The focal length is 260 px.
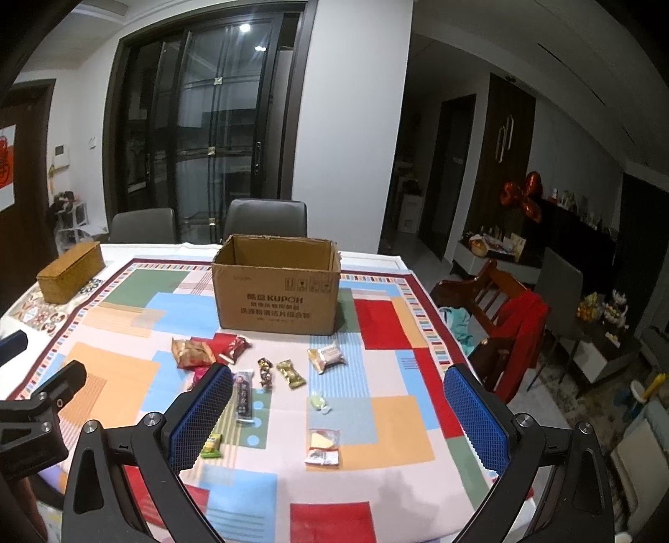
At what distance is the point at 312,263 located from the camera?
580mm

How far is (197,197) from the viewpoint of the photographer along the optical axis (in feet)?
5.080

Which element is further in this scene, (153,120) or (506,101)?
(506,101)

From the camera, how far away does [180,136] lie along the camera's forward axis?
1.294 meters

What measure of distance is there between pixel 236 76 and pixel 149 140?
0.794m

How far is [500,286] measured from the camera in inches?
31.60

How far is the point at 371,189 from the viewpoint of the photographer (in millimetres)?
1501

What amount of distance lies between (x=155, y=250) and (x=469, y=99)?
321.5 centimetres

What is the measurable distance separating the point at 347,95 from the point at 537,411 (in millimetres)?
2245

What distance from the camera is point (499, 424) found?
63 millimetres

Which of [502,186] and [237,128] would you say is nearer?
[237,128]

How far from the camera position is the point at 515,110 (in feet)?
5.527

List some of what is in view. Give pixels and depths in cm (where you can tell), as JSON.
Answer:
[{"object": "long dark bar", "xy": [243, 397], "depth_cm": 34.4}, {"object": "open cardboard box", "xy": [276, 298], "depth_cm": 45.5}, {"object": "woven lidded basket", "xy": [71, 271]}, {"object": "small green-yellow packet", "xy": [211, 446], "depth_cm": 26.5}, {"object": "red garment", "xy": [510, 318], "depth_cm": 67.8}, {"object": "gold packet", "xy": [191, 352], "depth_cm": 37.8}]

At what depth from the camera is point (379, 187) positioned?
1.499 meters

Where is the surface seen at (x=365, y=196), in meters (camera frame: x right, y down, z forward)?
(0.166, -0.563, 1.521)

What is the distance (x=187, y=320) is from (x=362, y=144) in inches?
52.94

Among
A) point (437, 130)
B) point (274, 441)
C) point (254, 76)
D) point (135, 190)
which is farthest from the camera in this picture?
point (437, 130)

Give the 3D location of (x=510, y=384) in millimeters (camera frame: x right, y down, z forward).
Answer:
(543, 306, 641)
